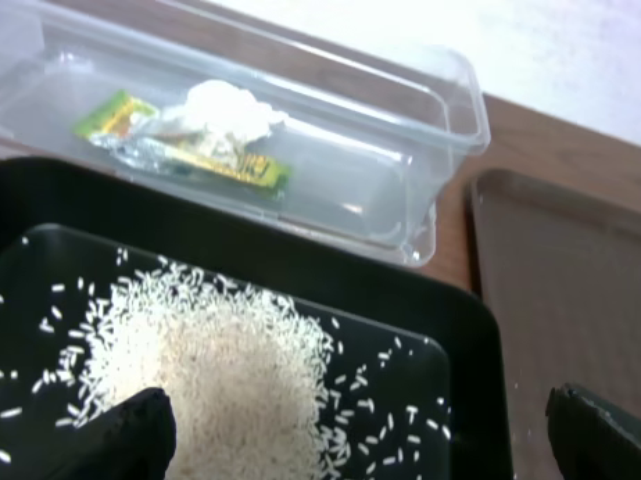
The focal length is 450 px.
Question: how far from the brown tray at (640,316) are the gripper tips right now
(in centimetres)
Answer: 33.7

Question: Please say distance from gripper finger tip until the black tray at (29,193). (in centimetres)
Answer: 23.1

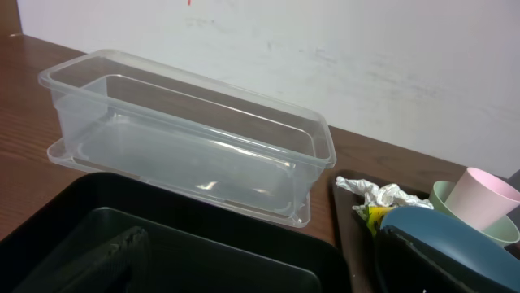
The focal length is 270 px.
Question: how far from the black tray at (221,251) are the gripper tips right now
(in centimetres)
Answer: 19.2

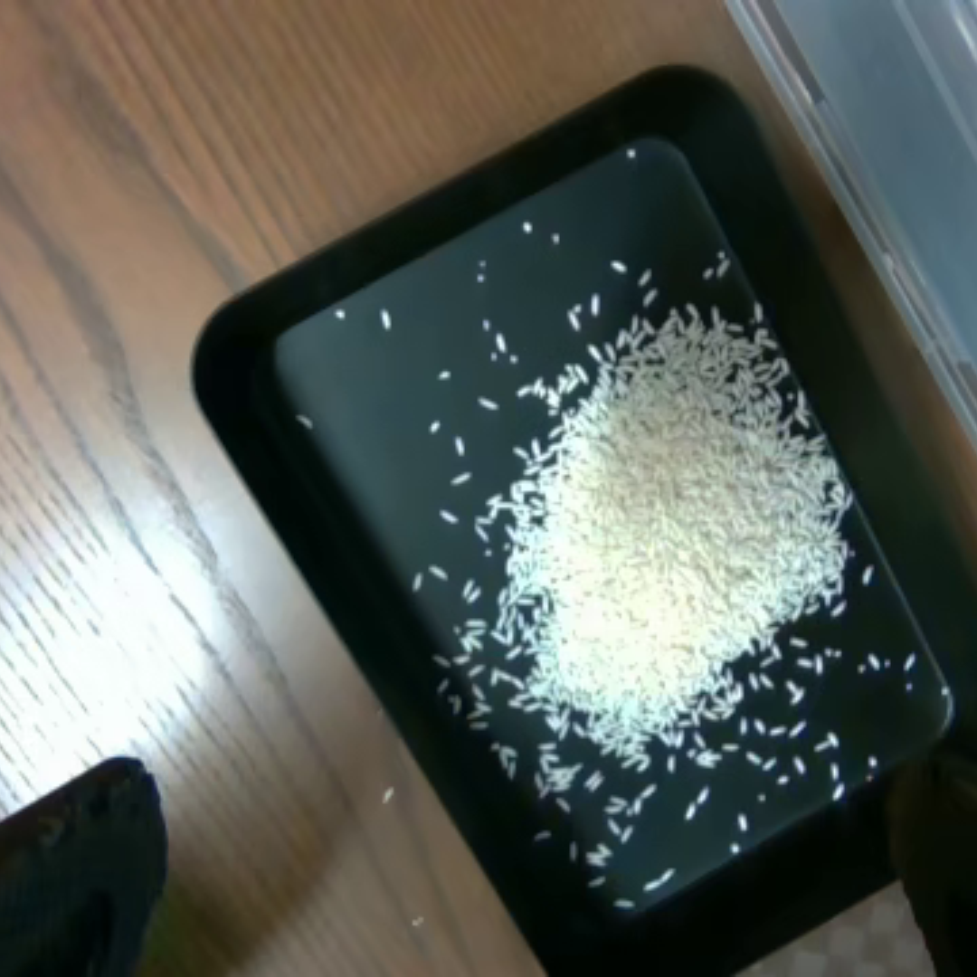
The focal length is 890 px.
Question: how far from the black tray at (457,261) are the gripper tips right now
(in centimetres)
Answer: 23.1

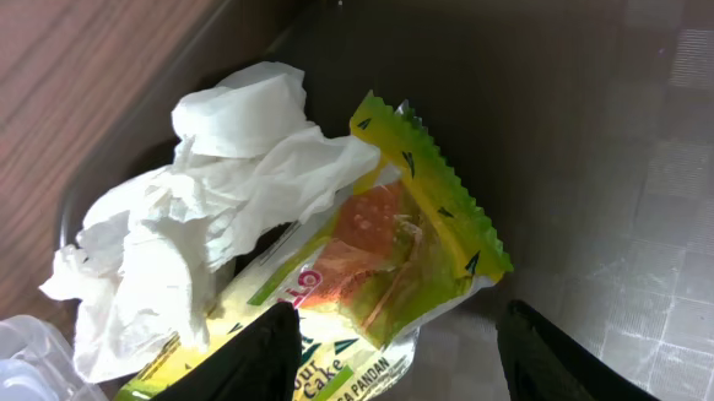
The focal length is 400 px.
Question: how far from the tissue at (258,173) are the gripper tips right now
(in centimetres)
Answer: 4.9

